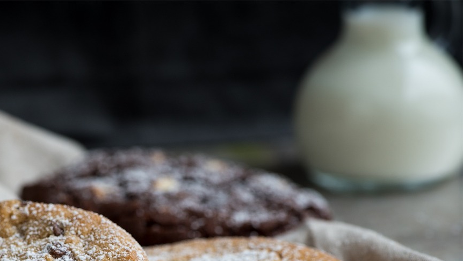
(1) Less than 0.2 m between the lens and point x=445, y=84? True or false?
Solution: false
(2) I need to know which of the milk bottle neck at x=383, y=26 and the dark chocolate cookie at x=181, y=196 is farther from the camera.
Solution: milk bottle neck
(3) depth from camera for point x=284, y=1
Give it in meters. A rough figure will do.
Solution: 0.62
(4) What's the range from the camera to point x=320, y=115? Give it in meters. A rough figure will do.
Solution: 0.49
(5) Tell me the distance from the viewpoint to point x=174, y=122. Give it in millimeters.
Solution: 629
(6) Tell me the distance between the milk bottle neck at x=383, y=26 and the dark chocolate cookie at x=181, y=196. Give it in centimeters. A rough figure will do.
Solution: 13
